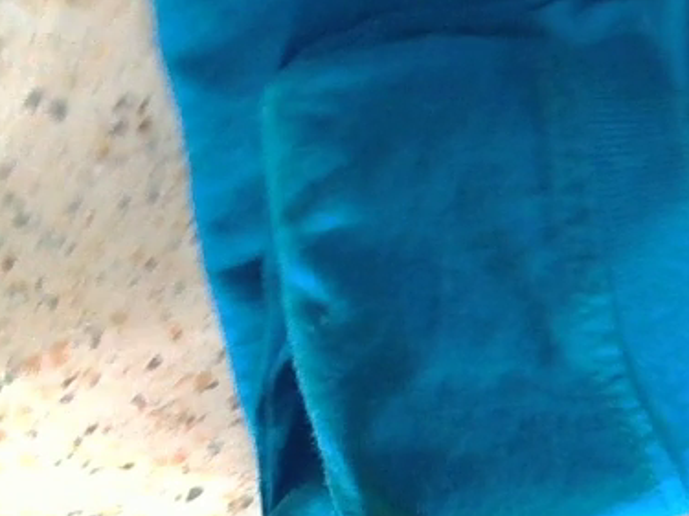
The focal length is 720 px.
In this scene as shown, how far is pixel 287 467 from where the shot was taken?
121 millimetres

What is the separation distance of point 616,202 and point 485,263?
2.1 cm

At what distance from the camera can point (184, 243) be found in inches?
5.00

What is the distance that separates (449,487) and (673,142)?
0.06 meters

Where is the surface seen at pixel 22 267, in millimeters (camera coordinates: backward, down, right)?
(-113, 2, -49)

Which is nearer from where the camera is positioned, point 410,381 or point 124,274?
point 410,381

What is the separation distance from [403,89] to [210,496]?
0.09 meters

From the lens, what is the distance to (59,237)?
115 millimetres

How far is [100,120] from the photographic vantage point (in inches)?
4.47

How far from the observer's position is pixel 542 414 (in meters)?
0.10

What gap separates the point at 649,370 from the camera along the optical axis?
100 millimetres

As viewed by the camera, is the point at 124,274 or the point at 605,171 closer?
the point at 605,171

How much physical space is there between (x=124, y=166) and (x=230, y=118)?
19mm

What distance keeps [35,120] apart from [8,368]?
0.128ft

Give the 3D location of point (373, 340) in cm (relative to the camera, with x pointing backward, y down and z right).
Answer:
(-10.0, 1.2, 0.4)

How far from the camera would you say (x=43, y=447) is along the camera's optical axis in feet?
0.40

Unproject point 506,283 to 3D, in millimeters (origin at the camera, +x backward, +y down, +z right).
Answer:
(-101, 4, 23)

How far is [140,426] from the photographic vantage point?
0.13 meters

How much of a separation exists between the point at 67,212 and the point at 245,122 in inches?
1.24

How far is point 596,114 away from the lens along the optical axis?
10.6 centimetres

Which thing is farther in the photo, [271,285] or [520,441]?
[271,285]
